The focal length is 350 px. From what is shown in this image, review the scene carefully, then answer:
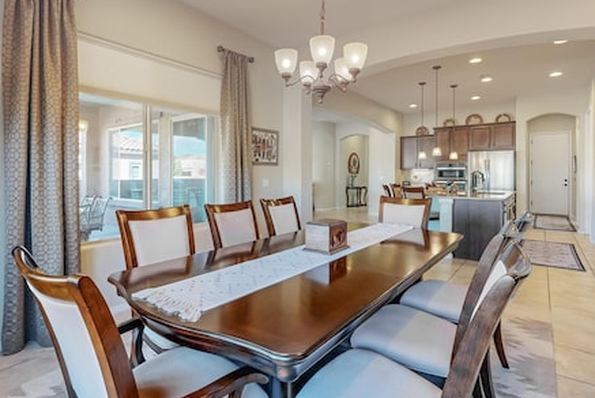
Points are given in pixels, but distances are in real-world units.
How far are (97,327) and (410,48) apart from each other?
4013mm

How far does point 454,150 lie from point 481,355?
9.03 meters

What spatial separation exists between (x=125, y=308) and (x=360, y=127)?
9.05m

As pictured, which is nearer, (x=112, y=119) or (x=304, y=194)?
(x=112, y=119)

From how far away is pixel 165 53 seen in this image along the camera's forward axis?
132 inches

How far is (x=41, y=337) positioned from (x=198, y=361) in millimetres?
1814

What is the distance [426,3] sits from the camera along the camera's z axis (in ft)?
11.6

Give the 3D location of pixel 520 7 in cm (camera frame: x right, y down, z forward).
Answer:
(207, -180, 325)

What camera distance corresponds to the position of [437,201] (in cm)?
577

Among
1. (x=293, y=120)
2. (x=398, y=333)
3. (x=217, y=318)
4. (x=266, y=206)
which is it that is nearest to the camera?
(x=217, y=318)

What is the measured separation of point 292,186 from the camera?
16.2 feet

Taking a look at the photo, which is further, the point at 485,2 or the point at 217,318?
the point at 485,2

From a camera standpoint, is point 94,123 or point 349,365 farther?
point 94,123

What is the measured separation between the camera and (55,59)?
2404 mm

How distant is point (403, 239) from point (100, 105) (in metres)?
2.93

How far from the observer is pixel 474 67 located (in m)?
5.89

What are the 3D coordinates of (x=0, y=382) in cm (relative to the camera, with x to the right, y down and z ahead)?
(-176, 107, 208)

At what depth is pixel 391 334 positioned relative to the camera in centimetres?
171

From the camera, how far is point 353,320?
1252 millimetres

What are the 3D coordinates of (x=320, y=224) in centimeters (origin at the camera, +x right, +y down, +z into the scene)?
(14, 15, 222)

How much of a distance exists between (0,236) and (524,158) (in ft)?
30.4

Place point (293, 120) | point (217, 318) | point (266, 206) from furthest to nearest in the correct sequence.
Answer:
point (293, 120) > point (266, 206) > point (217, 318)

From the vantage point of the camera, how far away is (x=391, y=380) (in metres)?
1.32
